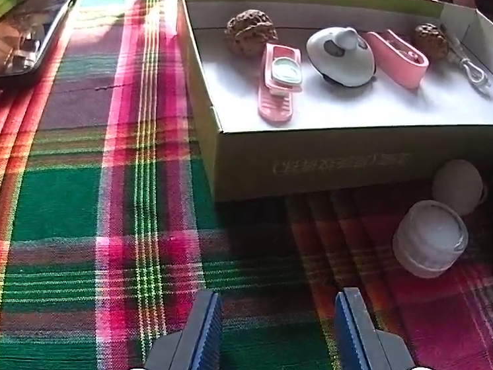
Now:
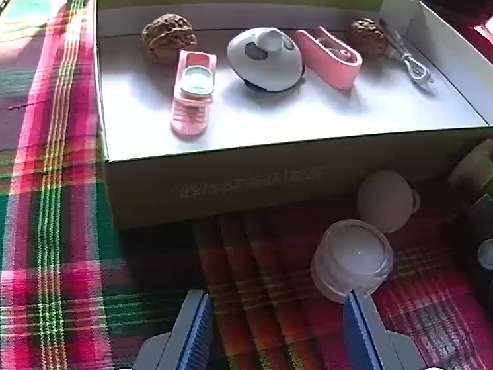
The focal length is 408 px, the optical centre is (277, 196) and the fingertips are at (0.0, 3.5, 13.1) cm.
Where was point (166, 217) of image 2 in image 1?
[262, 192]
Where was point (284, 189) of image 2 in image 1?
[370, 172]
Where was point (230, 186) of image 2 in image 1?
[326, 165]
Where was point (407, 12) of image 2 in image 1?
[464, 19]
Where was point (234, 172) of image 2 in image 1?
[329, 152]
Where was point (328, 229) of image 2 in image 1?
[411, 208]
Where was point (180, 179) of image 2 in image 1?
[280, 156]
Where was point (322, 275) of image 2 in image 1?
[404, 249]
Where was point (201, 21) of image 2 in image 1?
[278, 19]
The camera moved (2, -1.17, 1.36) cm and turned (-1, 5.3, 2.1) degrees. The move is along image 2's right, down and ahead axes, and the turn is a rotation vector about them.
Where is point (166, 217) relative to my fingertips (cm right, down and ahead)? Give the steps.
Match in image 1: (262, 192)
Lens distortion: small
Corrected for the turn = (262, 192) rotated by (1, -5.3, -2.1) degrees = (224, 186)
Parallax in x = 224 - 166 = 58 px
Pixels from centre = 224 - 277 = -53 px
Depth = (focal length * move right - pixels from centre * move ahead) / parallax = (408 * 2 - (-53) * 1.36) / 58 = (816 - (-72.08)) / 58 = 888.08 / 58 = 15.3 cm
Right of the camera = (x - centre x) * depth / focal length = (166 - 277) * 15.3 / 408 = -4.2 cm
Down from the camera = (y - centre y) * depth / focal length = (217 - 196) * 15.3 / 408 = 0.8 cm
From the fingertips = (right, down, depth) - fingertips = (-4.2, 0.8, 15.3) - (0.0, 3.5, 13.1) = (-4.2, -2.7, 2.2) cm
Would the fingertips close on that exact spot? no
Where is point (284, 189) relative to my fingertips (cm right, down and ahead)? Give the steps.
Match in image 1: (370, 172)
Lens distortion: small
Corrected for the turn = (370, 172) rotated by (1, -5.3, -2.1) degrees = (330, 163)
Parallax in x = 330 - 284 = 46 px
Pixels from centre = 330 - 277 = 53 px
Depth = (focal length * move right - pixels from centre * move ahead) / parallax = (408 * 2 - 53 * 1.36) / 46 = (816 - 72.08) / 46 = 743.92 / 46 = 16.2 cm
Right of the camera = (x - centre x) * depth / focal length = (284 - 277) * 16.2 / 408 = 0.3 cm
Down from the camera = (y - centre y) * depth / focal length = (189 - 196) * 16.2 / 408 = -0.3 cm
From the fingertips = (right, down, depth) - fingertips = (0.3, -0.3, 16.2) - (0.0, 3.5, 13.1) = (0.3, -3.8, 3.1) cm
Would the fingertips close on that exact spot? no
